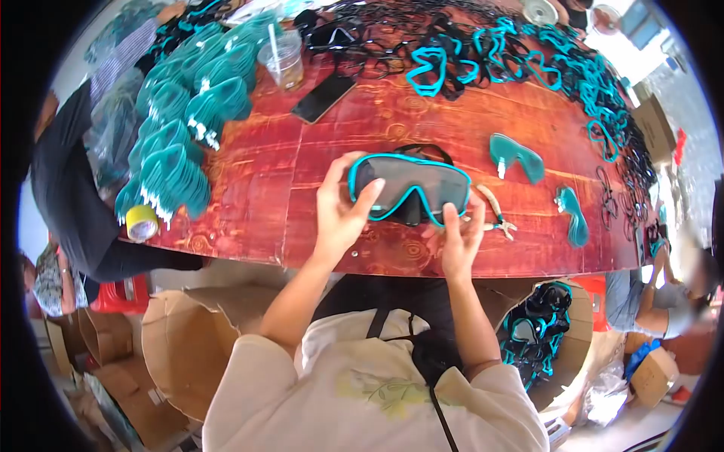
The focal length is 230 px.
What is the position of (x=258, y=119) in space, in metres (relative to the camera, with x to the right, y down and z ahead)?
(-0.268, -0.257, 0.439)

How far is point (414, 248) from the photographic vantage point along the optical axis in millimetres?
414

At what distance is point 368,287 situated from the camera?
21.38 inches

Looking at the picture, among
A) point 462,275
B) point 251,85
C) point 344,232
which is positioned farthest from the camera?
point 251,85

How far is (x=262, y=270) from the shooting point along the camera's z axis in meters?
1.030

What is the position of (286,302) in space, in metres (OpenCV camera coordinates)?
(-0.124, 0.100, 0.301)

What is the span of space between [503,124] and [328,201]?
48.1 cm

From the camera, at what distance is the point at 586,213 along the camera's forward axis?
1.420 feet

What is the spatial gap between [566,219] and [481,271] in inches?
11.68

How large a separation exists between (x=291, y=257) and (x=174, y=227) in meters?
0.322

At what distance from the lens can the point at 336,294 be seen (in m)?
0.529

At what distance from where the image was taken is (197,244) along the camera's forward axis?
0.392 meters

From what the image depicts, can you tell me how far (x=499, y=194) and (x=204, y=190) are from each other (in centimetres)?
61.9

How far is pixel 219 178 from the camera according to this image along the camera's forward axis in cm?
41.5

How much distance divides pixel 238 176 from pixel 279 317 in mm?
305

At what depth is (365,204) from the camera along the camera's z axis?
0.890 feet

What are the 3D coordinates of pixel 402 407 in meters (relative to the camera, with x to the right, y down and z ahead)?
(0.032, 0.200, 0.207)

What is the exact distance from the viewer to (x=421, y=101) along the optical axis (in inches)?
18.22

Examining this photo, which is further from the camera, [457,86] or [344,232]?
[457,86]

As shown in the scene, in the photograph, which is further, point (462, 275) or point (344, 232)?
point (462, 275)

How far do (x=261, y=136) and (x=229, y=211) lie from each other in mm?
177

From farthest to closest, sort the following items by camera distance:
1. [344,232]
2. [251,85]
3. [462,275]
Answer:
[251,85] > [462,275] > [344,232]

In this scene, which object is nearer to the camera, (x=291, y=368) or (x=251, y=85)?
(x=291, y=368)
